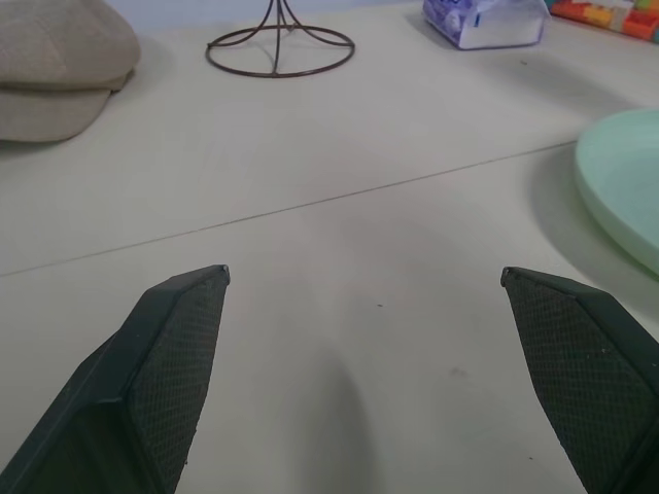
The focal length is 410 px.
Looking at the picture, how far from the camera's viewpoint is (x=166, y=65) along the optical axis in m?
0.414

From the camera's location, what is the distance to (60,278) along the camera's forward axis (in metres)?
0.203

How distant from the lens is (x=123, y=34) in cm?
37.1

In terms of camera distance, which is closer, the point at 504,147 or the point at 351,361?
the point at 351,361

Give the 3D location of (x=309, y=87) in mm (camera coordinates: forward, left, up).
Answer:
(368, 18, 144)

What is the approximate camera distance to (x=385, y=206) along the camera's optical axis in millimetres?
239

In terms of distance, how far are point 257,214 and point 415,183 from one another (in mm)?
99

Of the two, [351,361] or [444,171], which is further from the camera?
[444,171]

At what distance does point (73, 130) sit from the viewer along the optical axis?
0.309m

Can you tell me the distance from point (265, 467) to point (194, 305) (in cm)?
8.2

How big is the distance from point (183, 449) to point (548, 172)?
268 mm

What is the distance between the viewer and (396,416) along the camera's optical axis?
0.145 m

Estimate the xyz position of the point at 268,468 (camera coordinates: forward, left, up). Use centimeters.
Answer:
(13.3, 2.0, -7.3)

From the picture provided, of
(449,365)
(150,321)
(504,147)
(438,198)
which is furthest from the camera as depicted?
(504,147)

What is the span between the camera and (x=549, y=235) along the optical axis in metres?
0.218

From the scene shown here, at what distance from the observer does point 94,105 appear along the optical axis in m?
0.338

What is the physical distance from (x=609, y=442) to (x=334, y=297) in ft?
0.430

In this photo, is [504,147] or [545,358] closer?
[545,358]

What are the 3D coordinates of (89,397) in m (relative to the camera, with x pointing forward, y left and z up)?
(0.055, 0.033, -0.021)

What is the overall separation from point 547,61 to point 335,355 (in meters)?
0.409

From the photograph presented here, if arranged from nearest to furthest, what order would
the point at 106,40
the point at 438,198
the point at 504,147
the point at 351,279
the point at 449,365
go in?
the point at 449,365 → the point at 351,279 → the point at 438,198 → the point at 504,147 → the point at 106,40

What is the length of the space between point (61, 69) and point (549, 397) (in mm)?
381

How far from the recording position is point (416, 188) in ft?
0.823
